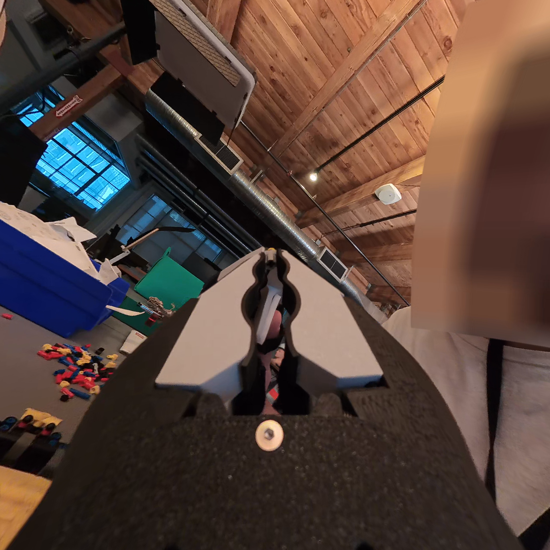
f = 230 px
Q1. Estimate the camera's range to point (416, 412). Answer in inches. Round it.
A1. 2 in.

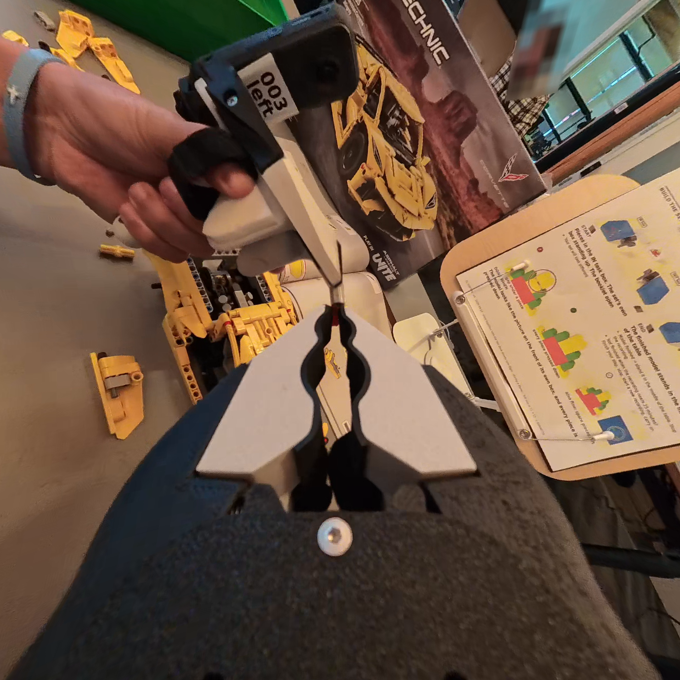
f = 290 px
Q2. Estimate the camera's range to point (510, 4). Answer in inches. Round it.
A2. 50 in.

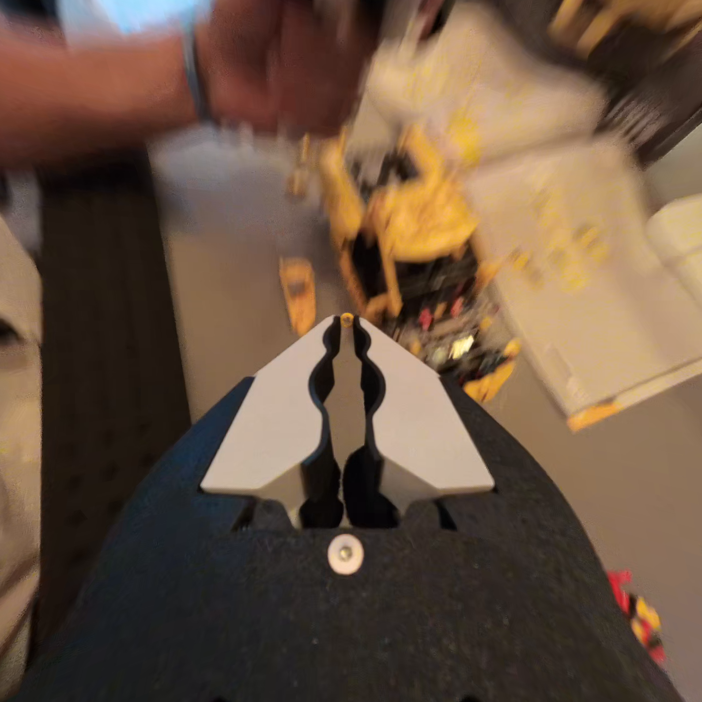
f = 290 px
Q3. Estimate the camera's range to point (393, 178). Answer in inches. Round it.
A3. 12 in.

